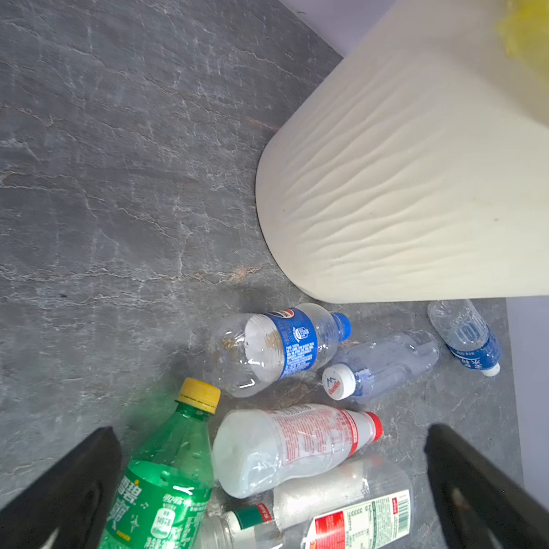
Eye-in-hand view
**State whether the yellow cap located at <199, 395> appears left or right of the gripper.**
I'd say left.

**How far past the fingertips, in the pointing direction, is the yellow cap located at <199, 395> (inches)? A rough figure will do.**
The yellow cap located at <199, 395> is 4 in ahead.

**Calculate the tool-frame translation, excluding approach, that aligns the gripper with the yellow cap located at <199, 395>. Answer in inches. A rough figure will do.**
In the gripper's frame, pointing the fingers straight at the yellow cap located at <199, 395> calls for a shift of 2 in to the left and 4 in down.

